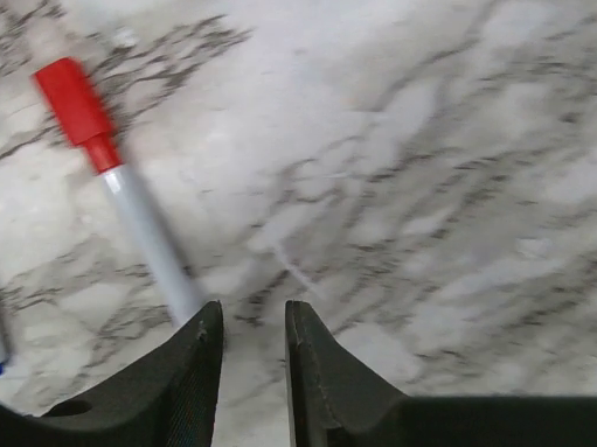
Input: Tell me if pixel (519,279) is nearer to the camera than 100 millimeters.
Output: No
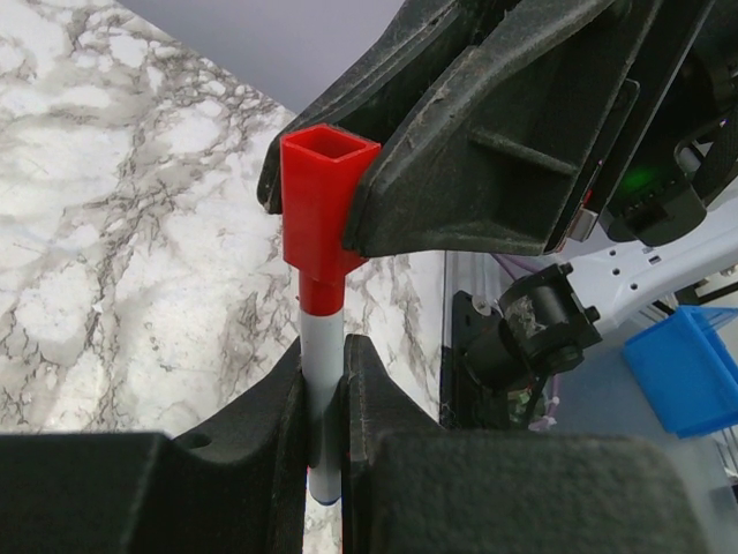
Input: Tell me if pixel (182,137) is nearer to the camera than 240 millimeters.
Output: No
